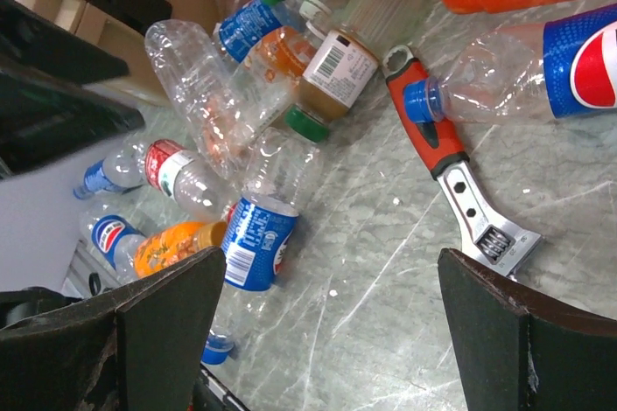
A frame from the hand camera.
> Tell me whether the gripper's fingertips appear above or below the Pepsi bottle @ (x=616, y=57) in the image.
below
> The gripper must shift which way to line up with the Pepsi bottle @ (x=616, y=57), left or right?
right
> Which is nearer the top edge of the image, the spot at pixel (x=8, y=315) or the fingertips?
the fingertips
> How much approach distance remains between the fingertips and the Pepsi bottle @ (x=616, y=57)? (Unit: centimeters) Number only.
9.4
